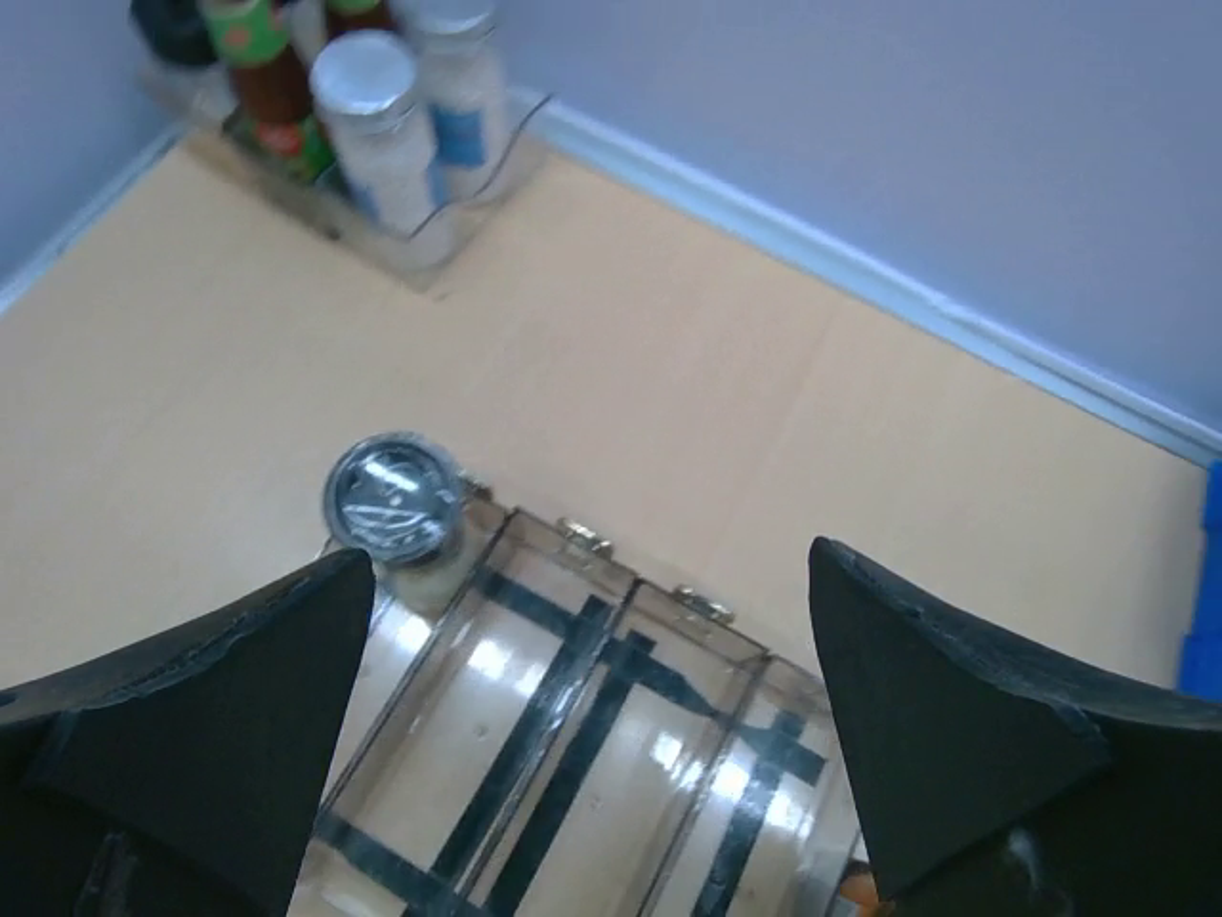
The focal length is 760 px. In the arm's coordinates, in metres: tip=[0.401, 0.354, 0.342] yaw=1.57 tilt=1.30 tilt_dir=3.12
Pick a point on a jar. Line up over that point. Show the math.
Jar: at (363, 77)
Where the gripper would land: (570, 723)
Offset right in the image ≈ -0.119 m
Offset up in the image ≈ 0.321 m
Image right, in the arm's axes = (cos(yaw), sin(yaw)) = (cos(1.57), sin(1.57)) = (0.001, 1.000)
Image up, in the arm's axes = (-sin(yaw), cos(yaw)) = (-1.000, 0.001)
Move = offset right * image right + offset up * image up = -0.119 * (0.001, 1.000) + 0.321 * (-1.000, 0.001) = (-0.321, -0.119) m
New position = tip + move = (0.401, 0.354) + (-0.321, -0.119) = (0.080, 0.235) m
Length of the move = sqrt((-0.321)^2 + (-0.119)^2) = 0.342 m
Lined up before the move (within 0.02 m)? 0.342 >= 0.02, so no
